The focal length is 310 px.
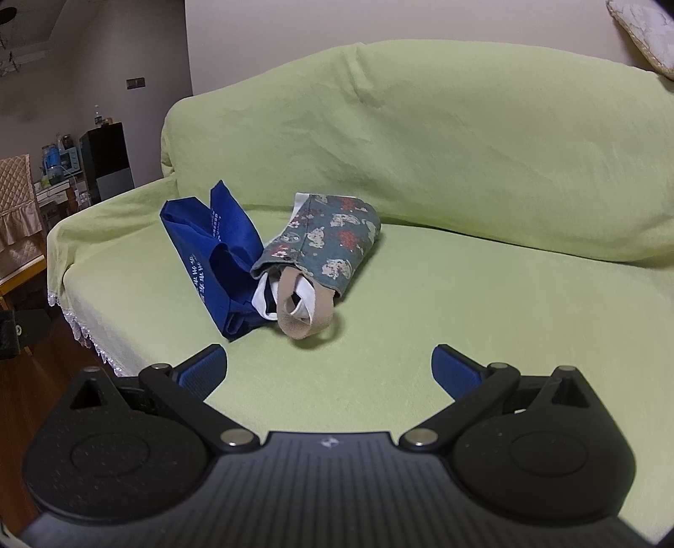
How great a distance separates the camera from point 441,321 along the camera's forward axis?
36.7 cm

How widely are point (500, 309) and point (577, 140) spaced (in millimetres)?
338

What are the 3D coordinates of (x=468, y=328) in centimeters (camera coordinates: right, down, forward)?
(15.7, 6.0, 34.9)

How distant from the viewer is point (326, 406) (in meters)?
0.274

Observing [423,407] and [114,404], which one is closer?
[114,404]

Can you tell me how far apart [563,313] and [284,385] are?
1.208 feet

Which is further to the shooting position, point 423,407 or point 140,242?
point 140,242

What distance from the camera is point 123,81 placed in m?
1.332

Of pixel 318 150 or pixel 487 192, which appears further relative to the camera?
pixel 318 150

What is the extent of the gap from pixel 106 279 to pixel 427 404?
70.4cm

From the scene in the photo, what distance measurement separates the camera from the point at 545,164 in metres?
0.426

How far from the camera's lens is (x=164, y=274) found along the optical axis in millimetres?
566

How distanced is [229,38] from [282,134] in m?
0.473

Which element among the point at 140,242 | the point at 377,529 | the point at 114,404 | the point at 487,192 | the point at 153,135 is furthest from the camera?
the point at 153,135

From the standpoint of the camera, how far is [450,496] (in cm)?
4.1

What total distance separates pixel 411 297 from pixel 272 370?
0.686ft

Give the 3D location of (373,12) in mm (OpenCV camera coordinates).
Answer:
(81, -597, 511)

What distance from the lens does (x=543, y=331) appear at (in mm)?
323

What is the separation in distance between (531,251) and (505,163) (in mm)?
174

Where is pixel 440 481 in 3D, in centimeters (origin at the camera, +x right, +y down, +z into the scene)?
(1.8, 3.6, 4.5)

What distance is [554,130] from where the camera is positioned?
39.3 cm

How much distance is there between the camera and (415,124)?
51.2 cm

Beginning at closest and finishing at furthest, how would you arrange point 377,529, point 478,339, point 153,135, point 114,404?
point 377,529 → point 114,404 → point 478,339 → point 153,135
